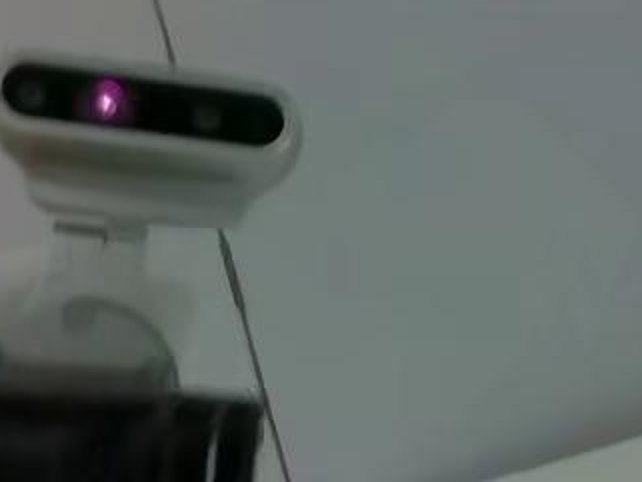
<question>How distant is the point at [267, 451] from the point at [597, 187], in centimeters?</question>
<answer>27.8 centimeters.</answer>
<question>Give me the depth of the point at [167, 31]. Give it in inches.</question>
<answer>28.5 inches.</answer>
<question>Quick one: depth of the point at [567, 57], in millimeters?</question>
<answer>774 millimeters.</answer>
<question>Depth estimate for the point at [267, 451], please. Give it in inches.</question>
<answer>30.7 inches.</answer>
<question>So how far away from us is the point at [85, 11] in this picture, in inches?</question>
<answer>28.1 inches.</answer>
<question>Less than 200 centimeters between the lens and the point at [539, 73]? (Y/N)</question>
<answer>Y.</answer>
